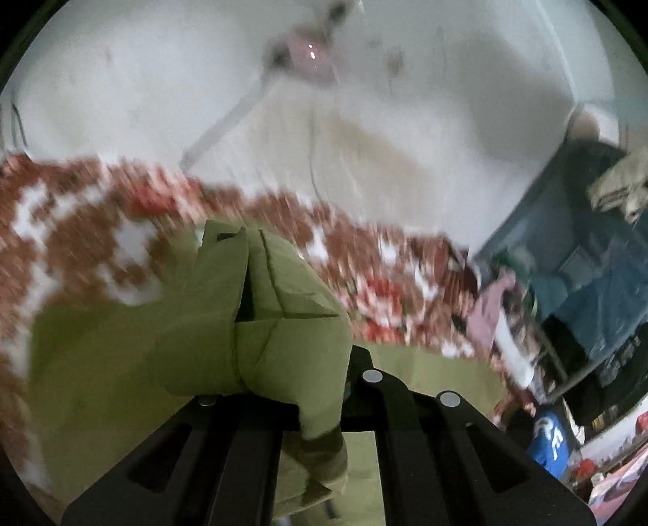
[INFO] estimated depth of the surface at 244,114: 50 cm
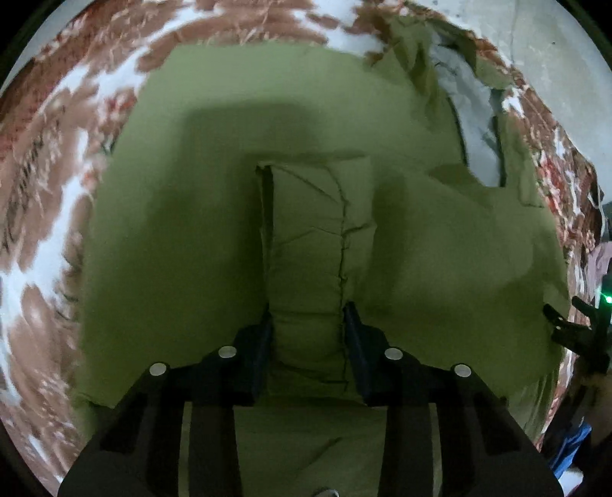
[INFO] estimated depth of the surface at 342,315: 11 cm
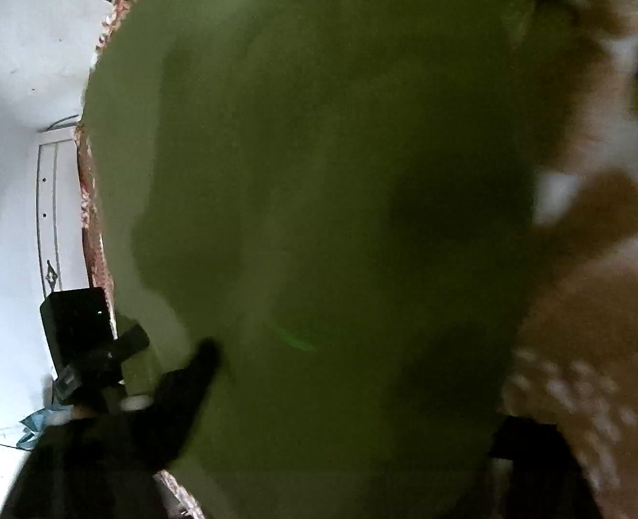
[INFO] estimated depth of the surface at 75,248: 85 cm
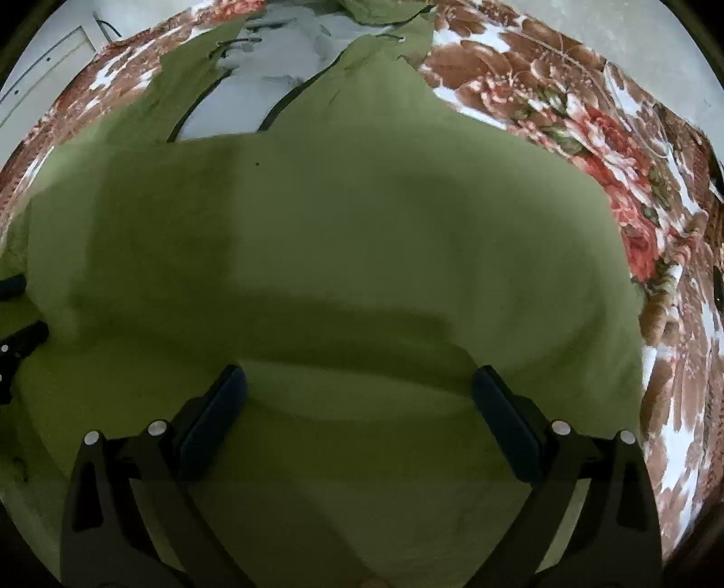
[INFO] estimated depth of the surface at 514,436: 7 cm
